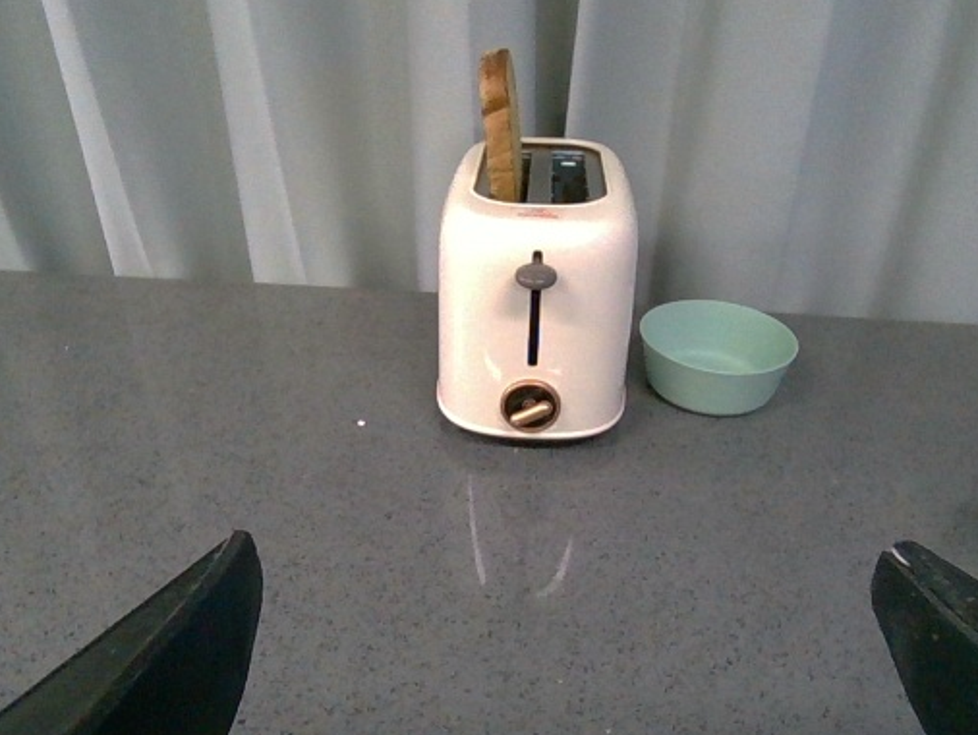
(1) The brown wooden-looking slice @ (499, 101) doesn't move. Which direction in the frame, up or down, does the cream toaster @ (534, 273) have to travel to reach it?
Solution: up
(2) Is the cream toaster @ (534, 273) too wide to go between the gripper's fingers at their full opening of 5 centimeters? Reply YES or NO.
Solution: YES
